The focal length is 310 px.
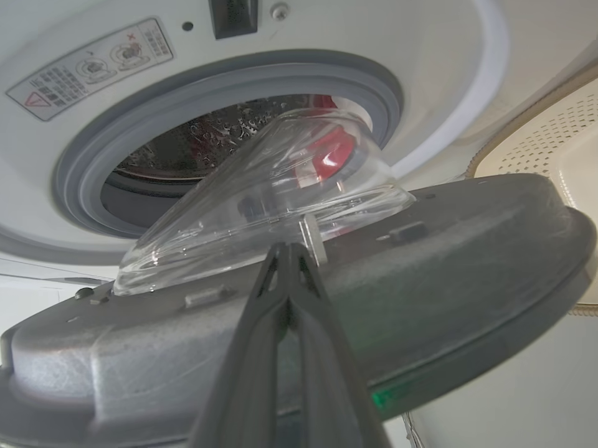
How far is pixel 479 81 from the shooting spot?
10.18 inches

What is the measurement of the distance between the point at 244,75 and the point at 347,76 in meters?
0.07

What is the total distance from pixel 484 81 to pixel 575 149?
213 millimetres

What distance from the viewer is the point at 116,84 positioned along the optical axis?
153 millimetres

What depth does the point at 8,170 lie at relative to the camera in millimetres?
177

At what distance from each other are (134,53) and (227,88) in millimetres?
53

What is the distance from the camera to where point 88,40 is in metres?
0.12

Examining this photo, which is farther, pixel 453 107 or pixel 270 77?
pixel 453 107

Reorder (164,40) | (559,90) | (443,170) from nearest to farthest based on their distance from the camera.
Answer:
1. (164,40)
2. (559,90)
3. (443,170)

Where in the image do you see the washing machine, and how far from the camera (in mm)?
[439, 75], 249 mm

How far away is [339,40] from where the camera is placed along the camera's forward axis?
185 mm

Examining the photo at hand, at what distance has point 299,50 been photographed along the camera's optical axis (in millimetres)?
180

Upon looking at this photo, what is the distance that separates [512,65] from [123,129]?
0.27m

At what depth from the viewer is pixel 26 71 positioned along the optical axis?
124 millimetres

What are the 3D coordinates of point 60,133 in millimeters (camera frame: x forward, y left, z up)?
(168, 138, 53)

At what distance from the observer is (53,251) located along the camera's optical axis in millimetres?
305

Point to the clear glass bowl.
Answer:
[265,193]

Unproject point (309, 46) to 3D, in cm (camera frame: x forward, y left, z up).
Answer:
(18.0, -0.6, 10.0)

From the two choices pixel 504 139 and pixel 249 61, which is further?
pixel 504 139

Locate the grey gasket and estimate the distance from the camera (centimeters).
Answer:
(228, 81), 17.5 centimeters
